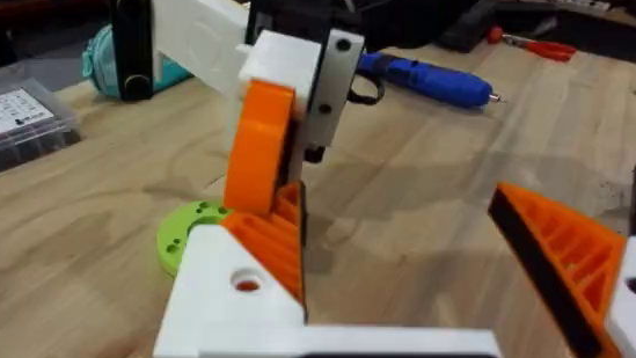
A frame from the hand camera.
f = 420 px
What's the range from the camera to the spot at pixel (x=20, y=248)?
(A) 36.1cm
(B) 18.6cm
A
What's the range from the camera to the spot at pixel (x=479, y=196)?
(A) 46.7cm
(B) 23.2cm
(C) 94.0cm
A
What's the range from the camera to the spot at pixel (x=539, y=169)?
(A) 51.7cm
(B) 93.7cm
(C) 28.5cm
A
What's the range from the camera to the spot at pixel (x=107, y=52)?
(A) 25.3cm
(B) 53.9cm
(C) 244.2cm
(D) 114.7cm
B
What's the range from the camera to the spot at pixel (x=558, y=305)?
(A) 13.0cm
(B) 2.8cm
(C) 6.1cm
A
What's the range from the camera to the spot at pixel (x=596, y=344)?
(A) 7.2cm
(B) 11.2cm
B
